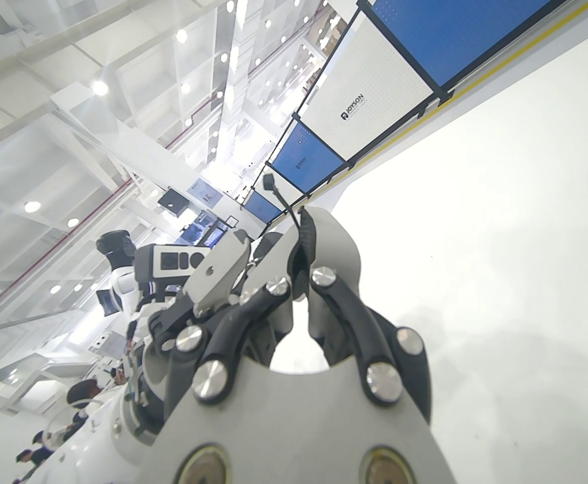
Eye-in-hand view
Input: Q: distance between point (561, 447) and point (94, 150) (centimeters)? A rough figure will do.
Output: 819
Input: Looking at this photo, what's the depth of point (422, 311) (centimeters)? A rough figure will do.
Output: 23
Input: How far away does point (561, 447) sit from the point where this was shot (centimeters)? A rough figure will do.
Output: 11
Input: How much farther than point (94, 150) is point (199, 107) from the camera (centimeters)? A rough figure will do.
Output: 130
Input: Is point (207, 4) nearer than 200 cm to the camera or not?
Output: no
Input: What's the range from the camera to point (486, 259) (centimeters)? A rough figure will do.
Output: 20
Input: Give me the direct distance from point (207, 4) to point (486, 259). Measure in centimeters. A rough figure will do.
Output: 755
Input: Kindly provide the distance between point (432, 267) and point (199, 107). Measure in centimeters. A rough figure will do.
Output: 885
